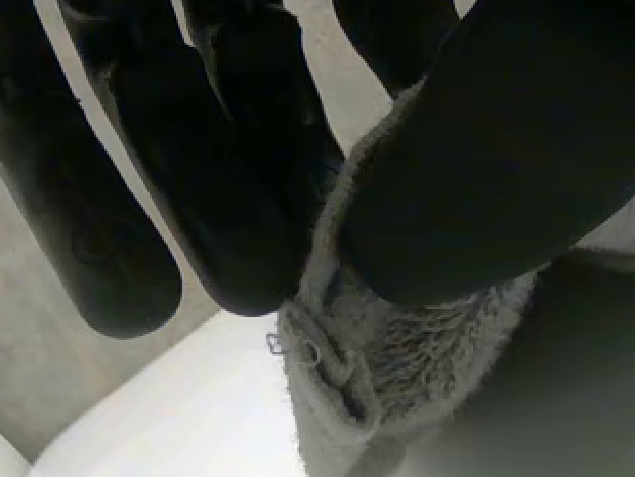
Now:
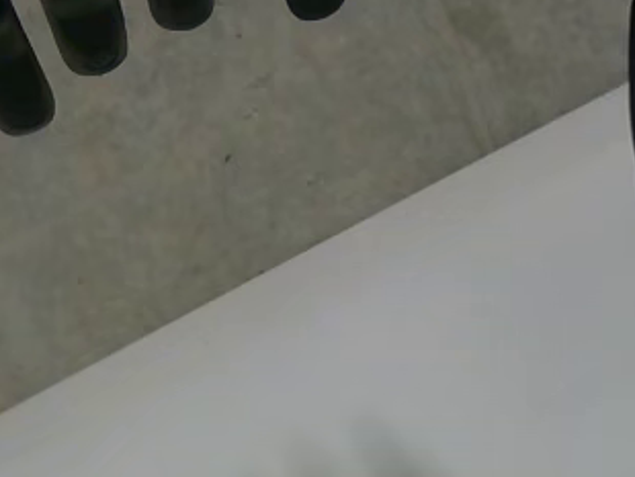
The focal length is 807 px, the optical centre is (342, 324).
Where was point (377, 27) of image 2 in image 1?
out of view
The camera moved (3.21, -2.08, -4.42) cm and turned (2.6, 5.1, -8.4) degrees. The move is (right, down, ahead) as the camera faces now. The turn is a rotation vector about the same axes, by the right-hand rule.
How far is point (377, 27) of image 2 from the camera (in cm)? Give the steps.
In image 1: out of view, so can't triangulate
Estimated depth: about 66.6 cm
